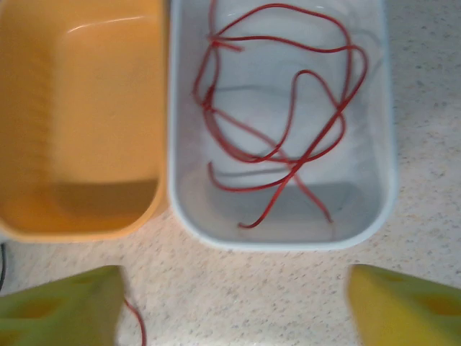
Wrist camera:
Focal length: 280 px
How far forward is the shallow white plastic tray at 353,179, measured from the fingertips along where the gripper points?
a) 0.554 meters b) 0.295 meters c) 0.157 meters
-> c
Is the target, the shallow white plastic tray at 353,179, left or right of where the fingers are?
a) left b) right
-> b
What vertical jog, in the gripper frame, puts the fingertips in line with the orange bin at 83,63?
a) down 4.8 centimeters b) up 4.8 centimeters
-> b
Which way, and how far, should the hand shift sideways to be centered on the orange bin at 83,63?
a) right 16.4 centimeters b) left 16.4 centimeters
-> b
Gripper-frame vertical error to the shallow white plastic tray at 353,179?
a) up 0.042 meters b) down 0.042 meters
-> b
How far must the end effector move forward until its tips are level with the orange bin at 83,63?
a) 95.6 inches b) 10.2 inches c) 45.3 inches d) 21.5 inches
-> b
